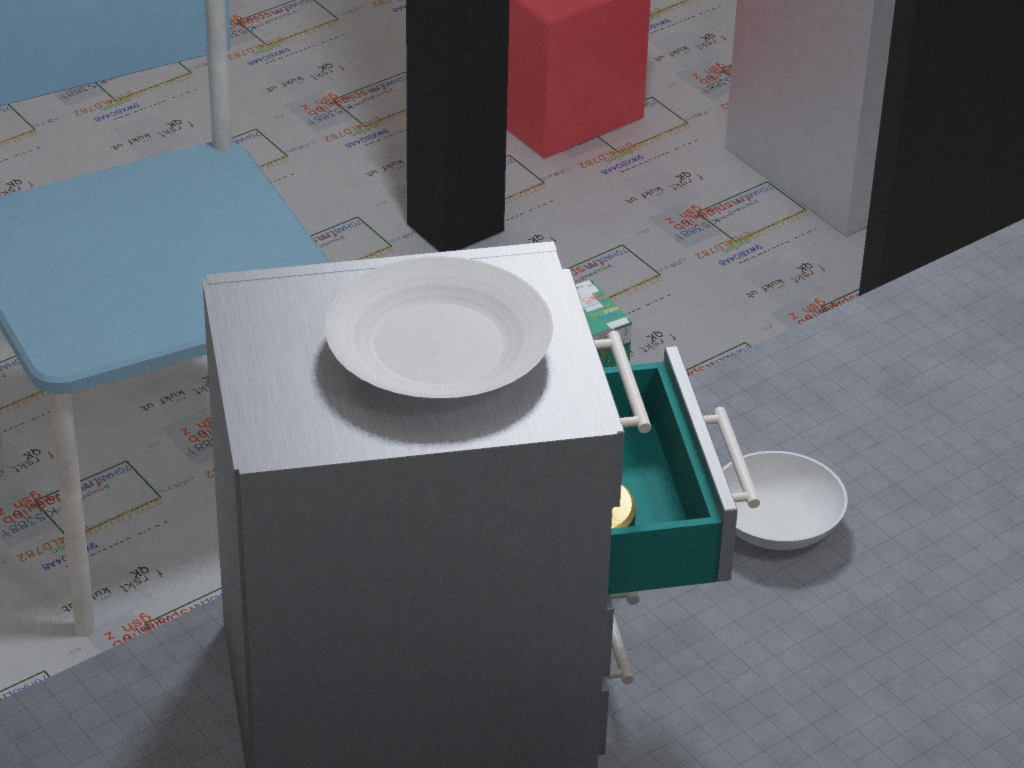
How far does the camera sit from the bowl located at (788, 500)?
2.84 meters
How far does the camera sit from the plate located at (439, 327)?
2.37 meters
How far does the camera sit from point (621, 469)?
2.33 meters
How far does the camera sit from point (254, 708)?
2.40 meters
How far does the camera sit from point (829, 587)?
2.75 meters
How far does the camera sit from point (301, 722)?
2.42 meters
Tell me the distance from the viewpoint to point (415, 673).
2.41 meters
Camera-to-point (374, 328) range?
2.37 meters
